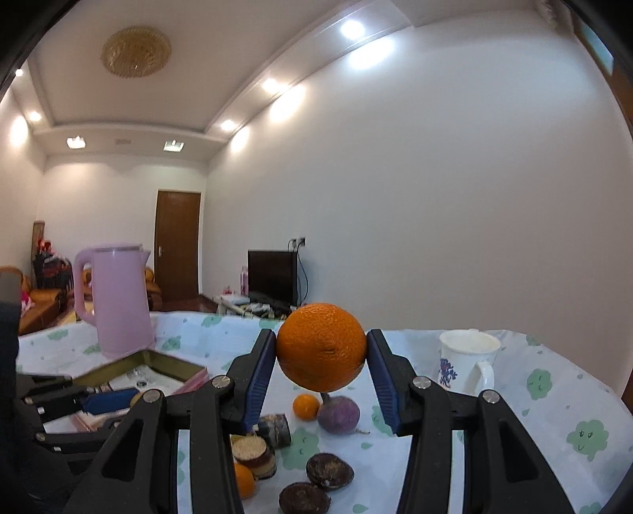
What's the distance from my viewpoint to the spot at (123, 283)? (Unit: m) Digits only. 0.35
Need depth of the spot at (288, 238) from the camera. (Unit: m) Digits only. 2.13
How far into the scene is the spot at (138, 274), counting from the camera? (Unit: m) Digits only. 0.39
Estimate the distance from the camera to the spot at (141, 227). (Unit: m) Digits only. 3.35
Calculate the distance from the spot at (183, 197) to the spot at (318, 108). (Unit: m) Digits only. 3.21
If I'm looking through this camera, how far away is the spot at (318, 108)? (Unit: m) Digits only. 1.82
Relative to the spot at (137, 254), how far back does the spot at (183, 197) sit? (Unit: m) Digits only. 3.44
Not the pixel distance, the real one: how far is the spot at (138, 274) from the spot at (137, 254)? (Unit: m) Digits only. 0.04
